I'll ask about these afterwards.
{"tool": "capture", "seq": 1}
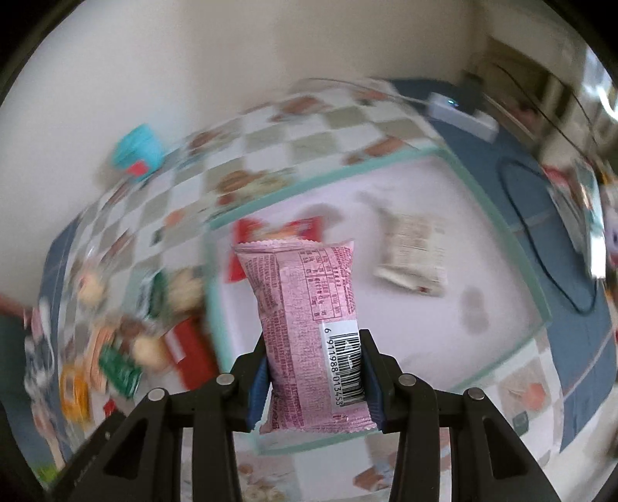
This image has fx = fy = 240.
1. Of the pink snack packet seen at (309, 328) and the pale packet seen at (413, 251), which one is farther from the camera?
pale packet
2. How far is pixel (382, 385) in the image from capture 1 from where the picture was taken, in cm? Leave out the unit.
7.3
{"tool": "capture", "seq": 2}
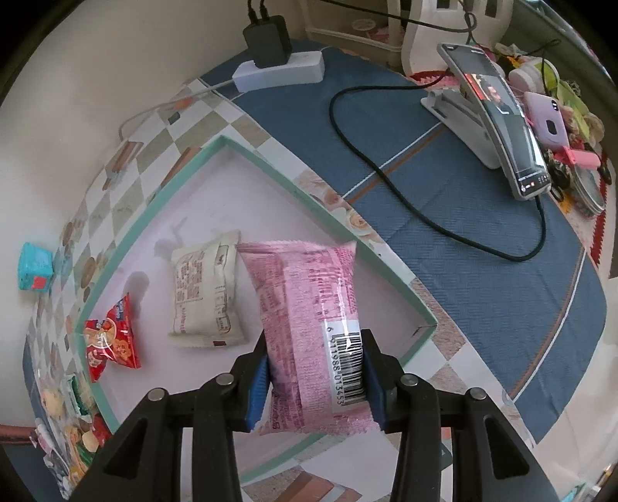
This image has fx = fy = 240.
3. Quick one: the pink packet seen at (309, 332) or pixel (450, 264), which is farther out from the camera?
pixel (450, 264)
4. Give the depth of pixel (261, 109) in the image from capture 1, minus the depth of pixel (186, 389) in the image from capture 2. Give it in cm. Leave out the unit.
19.4
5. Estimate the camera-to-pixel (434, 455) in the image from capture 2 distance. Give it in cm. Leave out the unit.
4.1
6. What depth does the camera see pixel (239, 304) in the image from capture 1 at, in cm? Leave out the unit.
22.6
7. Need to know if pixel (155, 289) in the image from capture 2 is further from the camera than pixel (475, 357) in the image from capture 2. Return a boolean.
true
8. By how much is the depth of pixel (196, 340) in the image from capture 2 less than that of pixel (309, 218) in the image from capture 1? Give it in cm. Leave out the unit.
9.3
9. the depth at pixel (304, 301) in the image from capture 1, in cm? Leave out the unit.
9.7
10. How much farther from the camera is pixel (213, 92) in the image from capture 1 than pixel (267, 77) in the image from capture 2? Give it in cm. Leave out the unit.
10.2
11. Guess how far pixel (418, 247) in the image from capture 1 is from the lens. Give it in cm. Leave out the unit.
19.6
